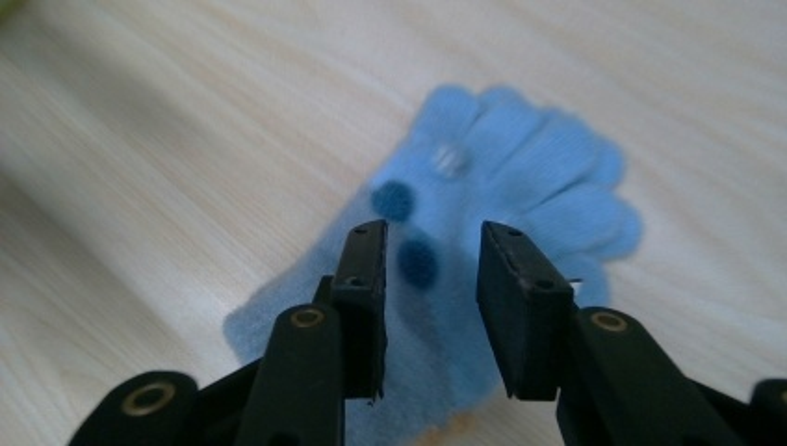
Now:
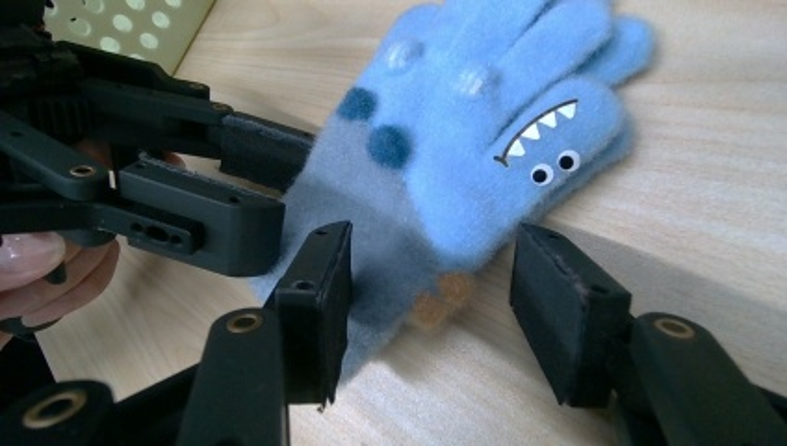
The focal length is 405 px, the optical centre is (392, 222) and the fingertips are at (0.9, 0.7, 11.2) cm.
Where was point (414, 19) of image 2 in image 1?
[451, 108]
